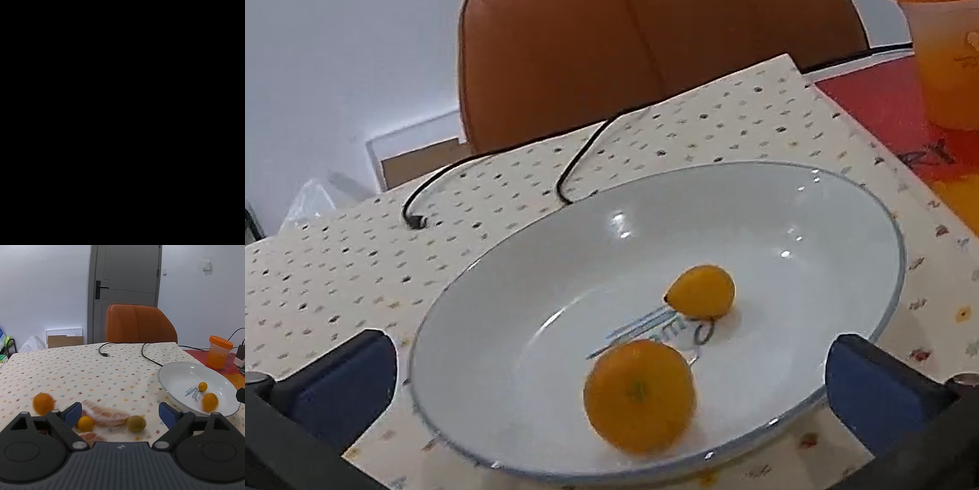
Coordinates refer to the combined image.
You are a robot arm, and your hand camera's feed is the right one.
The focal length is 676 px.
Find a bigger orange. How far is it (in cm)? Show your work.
Pixel: (639, 393)
Edge pixels: (582, 398), (696, 398)
Span in the image = 696 - 582 = 114 px
Actual span ≈ 4.0 cm
Distance from the camera = focal length × actual span / span in the image = 676 × 4.0 / 114 = 23.7 cm
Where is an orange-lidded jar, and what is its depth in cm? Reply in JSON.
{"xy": [963, 33], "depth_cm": 35.5}
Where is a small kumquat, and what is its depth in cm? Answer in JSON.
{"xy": [704, 290], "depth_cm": 28.1}
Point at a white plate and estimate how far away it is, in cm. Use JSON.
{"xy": [553, 267], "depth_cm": 34.0}
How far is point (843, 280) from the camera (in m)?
0.258
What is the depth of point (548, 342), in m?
0.308
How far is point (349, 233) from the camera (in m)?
0.552
